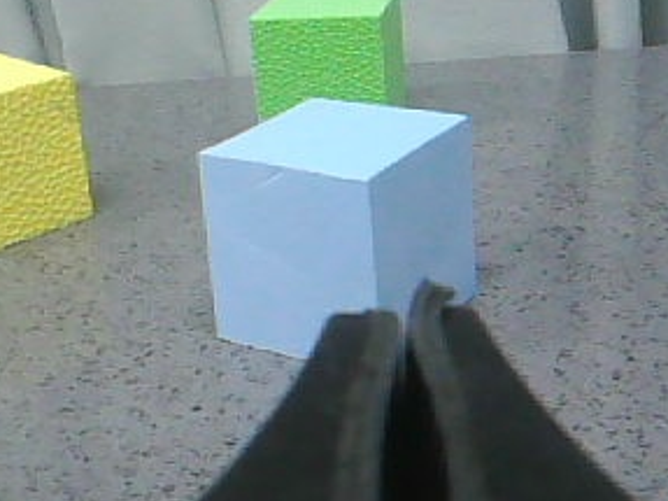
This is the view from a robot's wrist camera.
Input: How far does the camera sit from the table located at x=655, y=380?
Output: About 31.4 cm.
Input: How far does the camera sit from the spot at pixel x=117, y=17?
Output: About 62.9 cm.
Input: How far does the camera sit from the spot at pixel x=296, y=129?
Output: About 34.8 cm.
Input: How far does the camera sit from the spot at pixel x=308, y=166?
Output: About 31.6 cm.
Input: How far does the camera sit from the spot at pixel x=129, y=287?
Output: About 39.9 cm.
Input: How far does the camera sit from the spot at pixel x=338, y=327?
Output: About 11.8 cm.
